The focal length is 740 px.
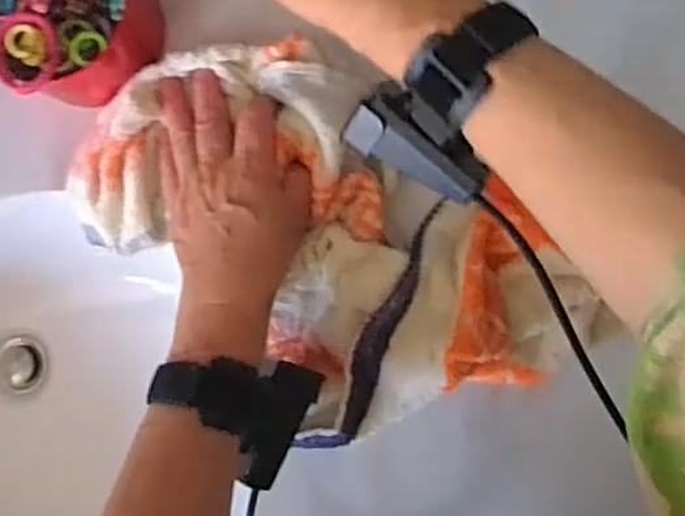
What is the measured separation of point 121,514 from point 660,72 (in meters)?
0.39

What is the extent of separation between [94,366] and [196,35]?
1.206 ft

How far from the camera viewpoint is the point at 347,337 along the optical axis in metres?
0.44

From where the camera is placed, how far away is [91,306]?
704mm

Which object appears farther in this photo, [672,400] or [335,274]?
[335,274]

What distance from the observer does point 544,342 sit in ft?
1.46

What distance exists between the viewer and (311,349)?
45.7 cm

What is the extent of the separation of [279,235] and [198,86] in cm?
11.6

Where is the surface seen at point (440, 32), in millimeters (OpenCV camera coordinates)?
(42, -97, 319)

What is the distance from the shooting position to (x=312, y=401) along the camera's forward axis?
440mm

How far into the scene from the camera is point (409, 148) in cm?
36.8

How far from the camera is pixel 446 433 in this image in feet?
1.53

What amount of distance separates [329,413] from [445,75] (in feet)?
0.74

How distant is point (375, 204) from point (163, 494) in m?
0.20

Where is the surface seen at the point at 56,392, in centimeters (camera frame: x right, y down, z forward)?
(-27.2, 12.8, 69.0)

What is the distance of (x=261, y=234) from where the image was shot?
415mm

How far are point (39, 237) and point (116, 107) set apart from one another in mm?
255

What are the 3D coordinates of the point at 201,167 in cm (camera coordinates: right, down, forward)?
(-8.4, -5.3, 43.3)

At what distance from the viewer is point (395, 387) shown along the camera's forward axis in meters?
0.45

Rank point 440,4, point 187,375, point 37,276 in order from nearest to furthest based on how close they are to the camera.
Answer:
point 440,4 < point 187,375 < point 37,276

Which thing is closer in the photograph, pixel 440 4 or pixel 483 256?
pixel 440 4

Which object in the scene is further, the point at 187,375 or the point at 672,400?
the point at 187,375

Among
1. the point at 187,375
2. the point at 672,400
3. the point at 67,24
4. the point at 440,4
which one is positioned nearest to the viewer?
the point at 672,400
